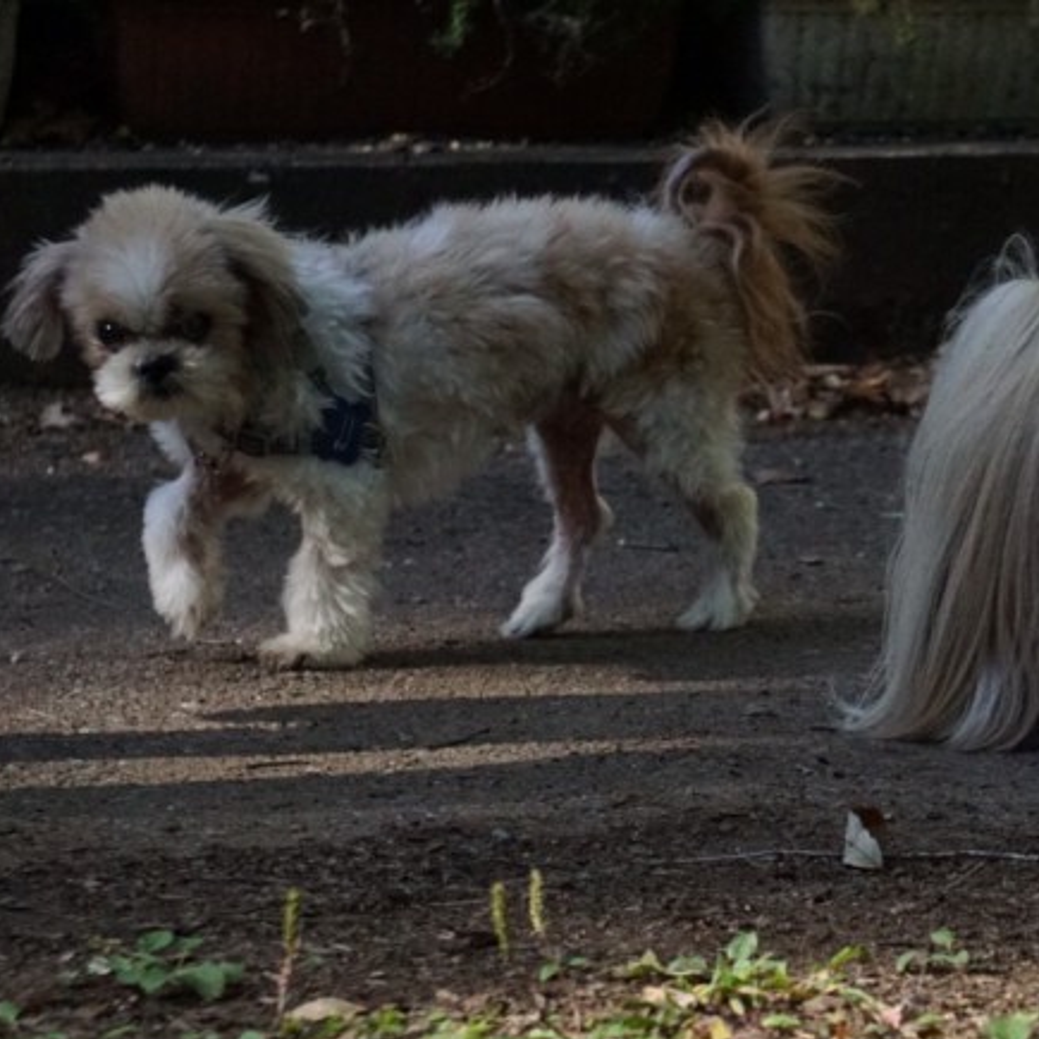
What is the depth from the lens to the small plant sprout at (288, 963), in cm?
453.9
